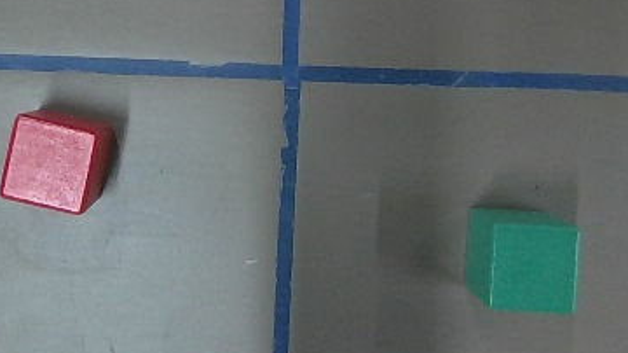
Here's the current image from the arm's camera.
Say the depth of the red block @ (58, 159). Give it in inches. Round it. 18
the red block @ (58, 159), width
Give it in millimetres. 59
